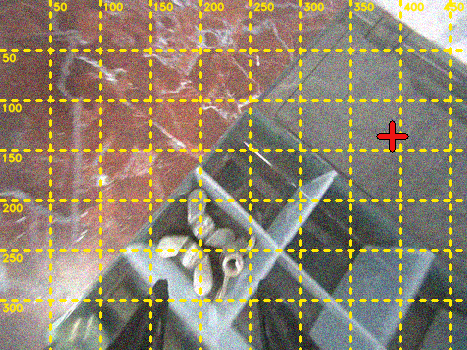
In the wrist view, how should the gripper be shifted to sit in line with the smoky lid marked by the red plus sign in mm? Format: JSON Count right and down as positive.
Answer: {"right_mm": 186, "down_mm": -31}
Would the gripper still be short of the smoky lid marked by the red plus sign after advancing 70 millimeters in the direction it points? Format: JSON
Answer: {"estimate": true}
